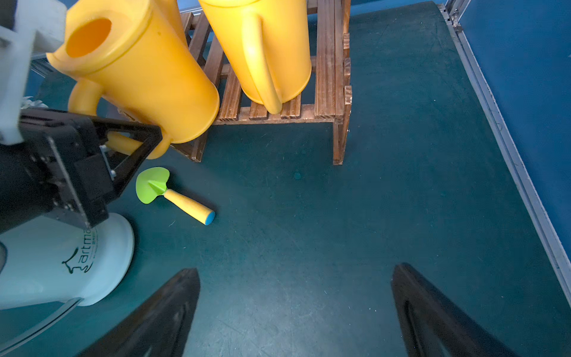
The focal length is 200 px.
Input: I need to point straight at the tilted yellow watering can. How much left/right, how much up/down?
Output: left: 12.5 centimeters, up: 8.2 centimeters
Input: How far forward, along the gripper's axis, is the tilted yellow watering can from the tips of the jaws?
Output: 12.1 centimeters
